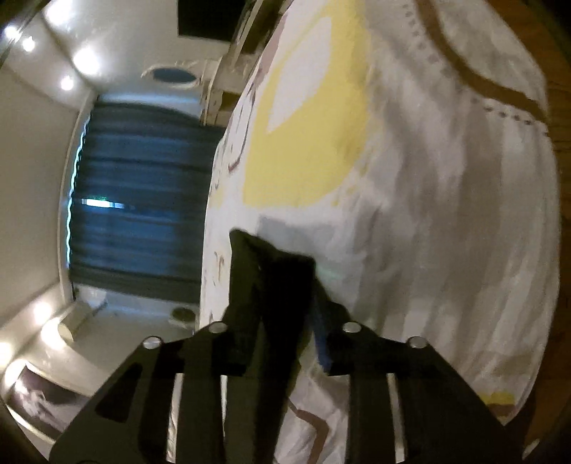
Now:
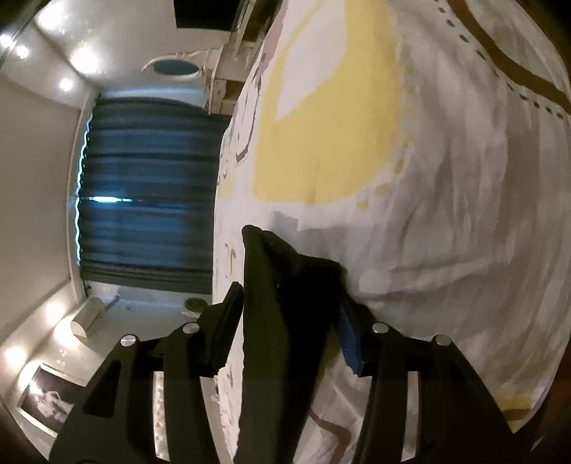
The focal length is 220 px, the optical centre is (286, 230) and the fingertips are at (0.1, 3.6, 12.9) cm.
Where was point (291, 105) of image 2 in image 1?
[281, 119]
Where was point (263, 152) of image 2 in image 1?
[254, 163]
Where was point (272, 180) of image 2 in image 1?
[259, 186]
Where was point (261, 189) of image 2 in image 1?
[250, 197]
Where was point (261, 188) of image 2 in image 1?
[250, 196]
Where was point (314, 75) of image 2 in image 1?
[299, 91]
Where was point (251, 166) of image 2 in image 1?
[242, 176]
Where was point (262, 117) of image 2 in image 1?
[254, 130]
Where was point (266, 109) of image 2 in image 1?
[258, 122]
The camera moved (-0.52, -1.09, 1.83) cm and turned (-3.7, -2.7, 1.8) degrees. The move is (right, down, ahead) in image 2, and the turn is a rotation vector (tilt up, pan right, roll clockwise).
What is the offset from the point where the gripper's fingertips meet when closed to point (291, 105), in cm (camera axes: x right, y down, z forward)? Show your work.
Match in image 1: (281, 119)
Lens distortion: too large to triangulate
Depth by eye ≈ 18.2 cm
Right of the camera ≈ 0.5 cm
Down from the camera ≈ -11.7 cm
Offset = (right, down, depth) − fingertips = (0.5, -11.7, 18.2) − (0.1, 3.6, 12.9) = (0.4, -15.3, 5.3) cm
Is that point where the fingertips would close? no
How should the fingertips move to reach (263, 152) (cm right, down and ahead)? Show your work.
Match in image 1: (254, 163)
Lens distortion: small
Without the rotation = (254, 163) rotated by (3.7, 2.7, -1.8) degrees = (262, 149)
Parallax in y = 149 − 152 = -3 px, too small to triangulate
Depth by eye ≈ 25.8 cm
Right of the camera ≈ -2.7 cm
Down from the camera ≈ -9.6 cm
Offset = (right, down, depth) − fingertips = (-2.7, -9.6, 25.8) − (0.1, 3.6, 12.9) = (-2.8, -13.2, 12.9) cm
Is that point where the fingertips would close? no
